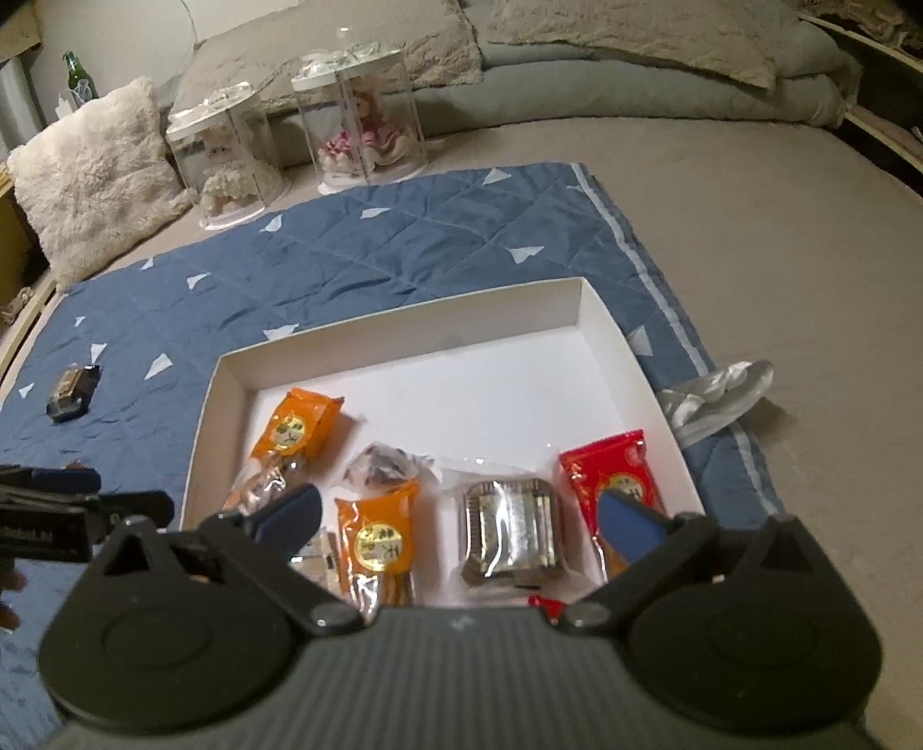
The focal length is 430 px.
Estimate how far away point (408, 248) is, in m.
0.465
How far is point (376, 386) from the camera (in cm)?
35.1
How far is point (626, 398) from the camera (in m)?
0.288
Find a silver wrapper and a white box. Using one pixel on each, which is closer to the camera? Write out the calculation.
Silver wrapper: at (511, 519), depth ≈ 23.0 cm
White box: at (511, 376), depth ≈ 33.9 cm
Depths: 23.0 < 33.9
Answer: silver wrapper
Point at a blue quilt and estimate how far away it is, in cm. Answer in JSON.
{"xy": [158, 321], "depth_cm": 46.9}
